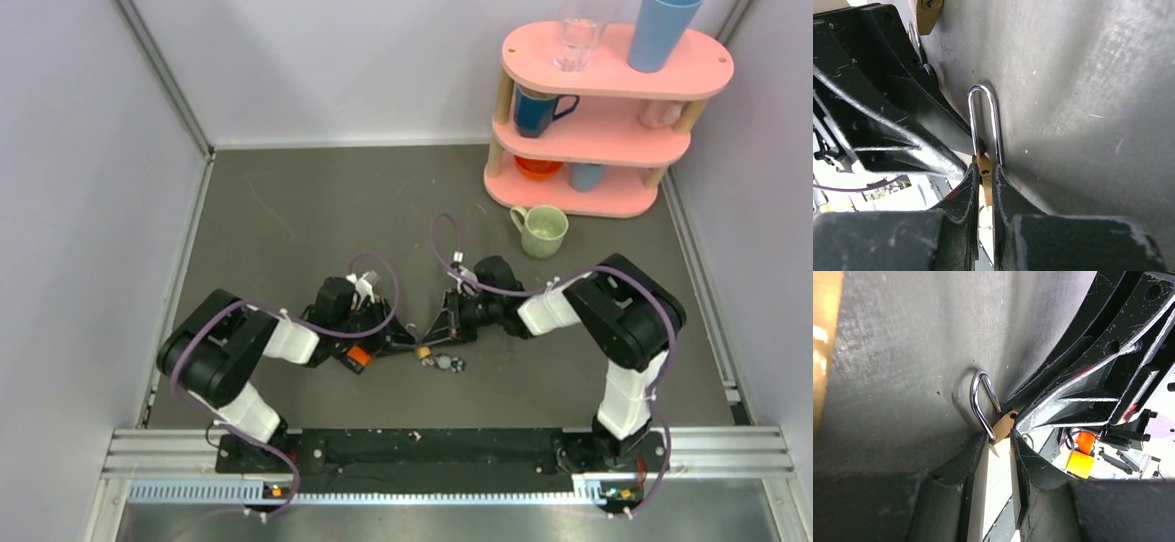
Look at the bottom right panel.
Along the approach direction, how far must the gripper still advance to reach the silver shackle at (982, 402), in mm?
9 millimetres
